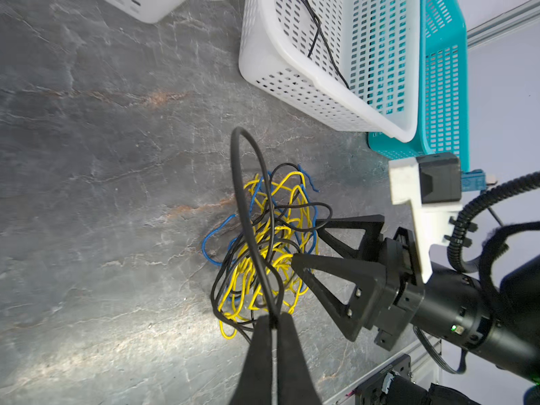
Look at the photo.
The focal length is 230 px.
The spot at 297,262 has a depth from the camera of 215 mm.
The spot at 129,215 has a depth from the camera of 196 mm.
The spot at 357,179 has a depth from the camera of 409 mm.
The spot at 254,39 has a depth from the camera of 203 mm.
